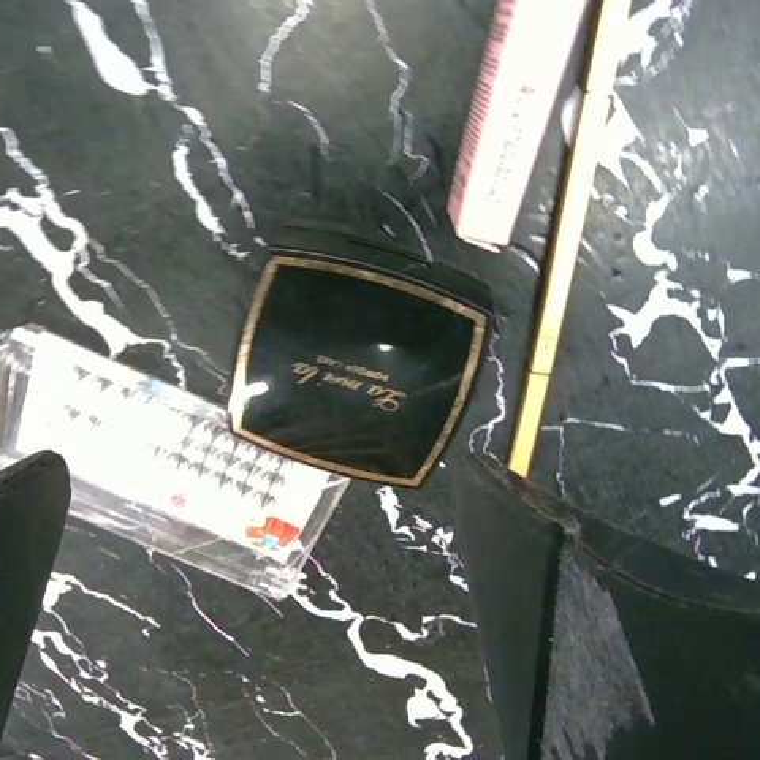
If the camera pans steadily, which direction, right or left, keeps the thin pink-and-yellow stick at column 567, row 238 in view the longest?
=> right
If the thin pink-and-yellow stick at column 567, row 238 were exchanged with the square black compact at column 360, row 368, would the thin pink-and-yellow stick at column 567, row 238 have to travel leftward in the camera's view?
=> yes
If you convert top-origin pixel y to y-up coordinates using y' = height - y, which has the larger y', the thin pink-and-yellow stick at column 567, row 238 or the square black compact at column 360, row 368?
=> the thin pink-and-yellow stick
If fog creeps into the image from the bottom edge, which of the square black compact at column 360, row 368 or the thin pink-and-yellow stick at column 567, row 238 is swallowed first?
=> the square black compact
